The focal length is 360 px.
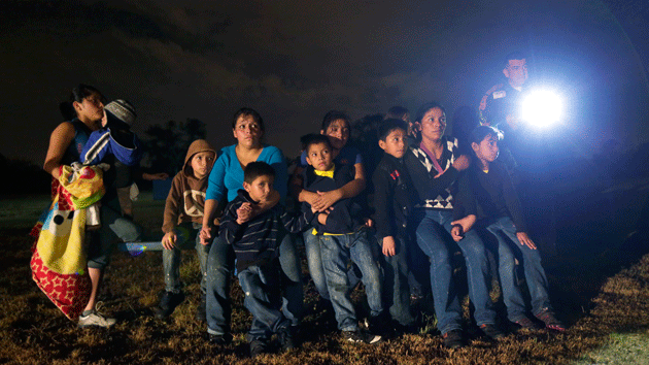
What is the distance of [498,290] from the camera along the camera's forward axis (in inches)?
181

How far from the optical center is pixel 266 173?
329 centimetres

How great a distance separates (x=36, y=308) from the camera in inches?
169

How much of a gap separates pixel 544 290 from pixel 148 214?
16.2 metres

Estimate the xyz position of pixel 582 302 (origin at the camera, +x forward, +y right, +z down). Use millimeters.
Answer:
(4148, 2958, 1376)

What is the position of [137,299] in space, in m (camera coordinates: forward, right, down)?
(4.61, -2.38, 1.49)

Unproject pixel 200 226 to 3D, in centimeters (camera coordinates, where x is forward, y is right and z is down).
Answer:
(389, -133, 47)

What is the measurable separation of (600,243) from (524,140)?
9.86 ft

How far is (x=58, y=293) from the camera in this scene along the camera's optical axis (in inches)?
136

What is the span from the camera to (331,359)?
296 cm

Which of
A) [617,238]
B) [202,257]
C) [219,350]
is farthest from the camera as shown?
[617,238]

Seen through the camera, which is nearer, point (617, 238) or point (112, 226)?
point (112, 226)

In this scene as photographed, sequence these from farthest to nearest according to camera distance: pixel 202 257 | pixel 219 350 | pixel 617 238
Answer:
pixel 617 238, pixel 202 257, pixel 219 350

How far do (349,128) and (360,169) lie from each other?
53 centimetres

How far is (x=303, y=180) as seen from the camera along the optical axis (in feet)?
12.3

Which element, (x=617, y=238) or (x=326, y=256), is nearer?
(x=326, y=256)

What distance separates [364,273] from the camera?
346 cm

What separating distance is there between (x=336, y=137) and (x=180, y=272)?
3272 millimetres

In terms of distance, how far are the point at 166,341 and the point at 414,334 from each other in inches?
91.5

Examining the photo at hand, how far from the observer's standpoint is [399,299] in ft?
11.4

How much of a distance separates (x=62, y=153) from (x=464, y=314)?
173 inches

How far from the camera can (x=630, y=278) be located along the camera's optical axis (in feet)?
15.9

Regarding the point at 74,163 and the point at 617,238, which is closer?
the point at 74,163
